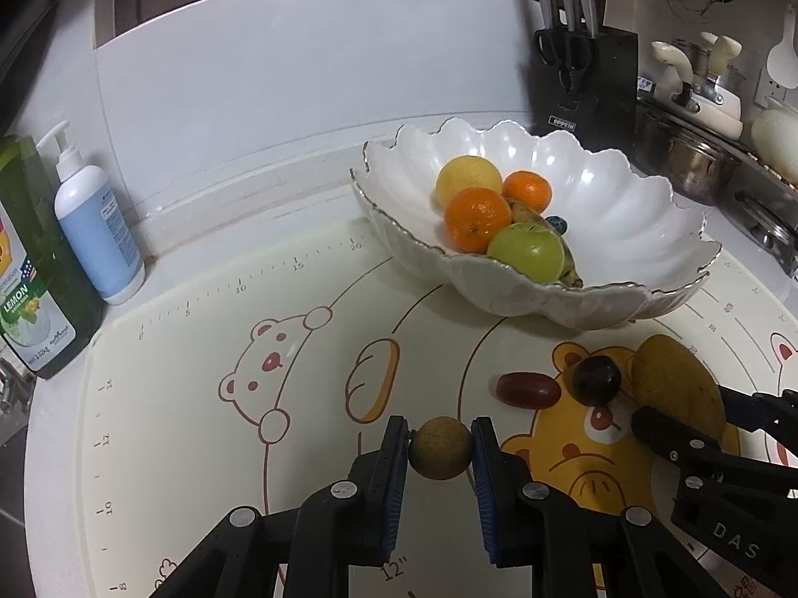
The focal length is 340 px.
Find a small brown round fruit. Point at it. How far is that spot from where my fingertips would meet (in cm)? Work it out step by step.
Where the fingertips would meet: at (438, 429), depth ≈ 13.1 cm
Small brown round fruit: at (441, 452), depth ≈ 10.6 cm
Forward = object depth - fingertip depth = 10.6 - 13.1 = -2.5 cm
Right of the fingertips ≈ 0.1 cm
Down from the fingertips ≈ 0.1 cm
Total distance = sqrt(forward^2 + right^2 + down^2) = sqrt((-2.5)^2 + 0.1^2 + 0.1^2) = 2.5 cm
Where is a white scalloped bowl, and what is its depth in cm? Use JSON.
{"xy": [641, 253], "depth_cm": 25.3}
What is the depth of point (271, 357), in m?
0.190
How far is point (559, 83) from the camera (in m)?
0.318
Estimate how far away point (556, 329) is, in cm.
21.3
